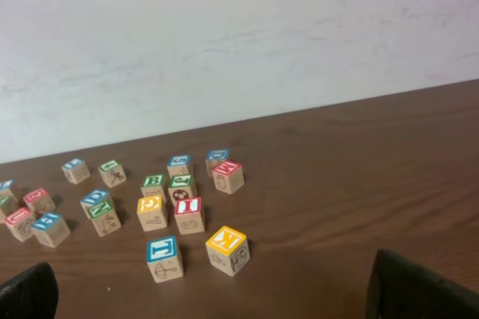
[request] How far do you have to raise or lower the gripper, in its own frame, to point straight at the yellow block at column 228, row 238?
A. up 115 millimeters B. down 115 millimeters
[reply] B
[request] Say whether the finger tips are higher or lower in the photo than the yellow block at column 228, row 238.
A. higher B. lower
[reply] B
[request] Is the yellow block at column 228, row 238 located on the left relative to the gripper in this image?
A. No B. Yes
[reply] A
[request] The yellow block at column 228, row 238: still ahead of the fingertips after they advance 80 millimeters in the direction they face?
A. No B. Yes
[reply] B
